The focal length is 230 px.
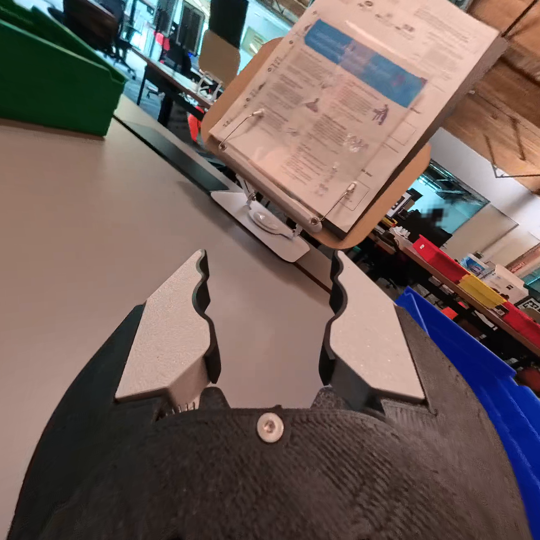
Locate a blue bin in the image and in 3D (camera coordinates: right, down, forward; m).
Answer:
(482, 380), at (0.354, 0.184, 0.378)

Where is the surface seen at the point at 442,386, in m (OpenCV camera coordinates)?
(0.047, 0.032, 0.062)

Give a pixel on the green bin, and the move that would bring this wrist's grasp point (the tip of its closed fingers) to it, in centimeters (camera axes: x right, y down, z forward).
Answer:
(52, 87), offset (-28.2, -22.2, 14.1)

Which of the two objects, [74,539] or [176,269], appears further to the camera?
[176,269]

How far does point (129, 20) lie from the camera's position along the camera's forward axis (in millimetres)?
3605

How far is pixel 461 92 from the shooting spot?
14.33 inches

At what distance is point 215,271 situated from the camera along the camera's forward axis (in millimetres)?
297

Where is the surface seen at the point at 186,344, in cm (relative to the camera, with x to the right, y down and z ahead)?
(-2.7, 2.4, 7.3)

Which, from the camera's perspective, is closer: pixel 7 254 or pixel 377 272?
pixel 7 254

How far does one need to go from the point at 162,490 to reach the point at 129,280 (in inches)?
8.29

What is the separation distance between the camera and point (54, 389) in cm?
13.3

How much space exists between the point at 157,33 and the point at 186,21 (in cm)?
33.1

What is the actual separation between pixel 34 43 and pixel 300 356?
46.6 cm

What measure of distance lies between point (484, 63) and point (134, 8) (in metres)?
5.662

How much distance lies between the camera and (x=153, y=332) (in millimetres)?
76

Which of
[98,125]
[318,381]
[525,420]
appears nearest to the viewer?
[318,381]

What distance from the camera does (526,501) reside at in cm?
24.9

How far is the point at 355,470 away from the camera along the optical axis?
0.044m

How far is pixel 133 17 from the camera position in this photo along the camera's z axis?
12.057 feet
